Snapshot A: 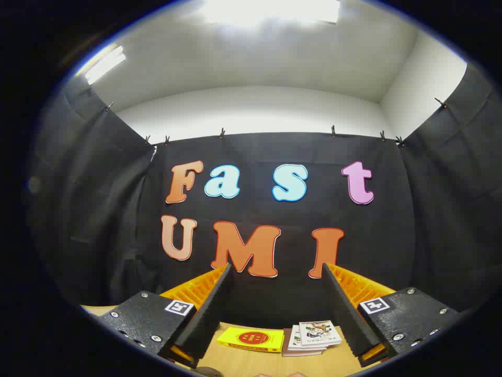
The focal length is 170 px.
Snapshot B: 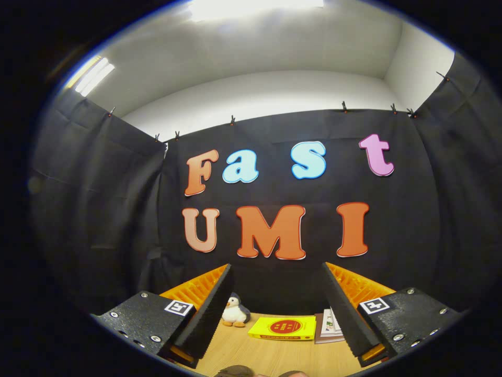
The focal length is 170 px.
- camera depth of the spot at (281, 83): 196 centimeters
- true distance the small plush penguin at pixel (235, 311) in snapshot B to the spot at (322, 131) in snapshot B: 117 centimeters
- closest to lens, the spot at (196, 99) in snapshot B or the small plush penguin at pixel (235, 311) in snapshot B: the small plush penguin at pixel (235, 311) in snapshot B
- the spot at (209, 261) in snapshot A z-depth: 87 centimeters
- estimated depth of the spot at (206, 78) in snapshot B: 233 centimeters
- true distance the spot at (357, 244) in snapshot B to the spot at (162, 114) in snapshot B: 336 centimeters
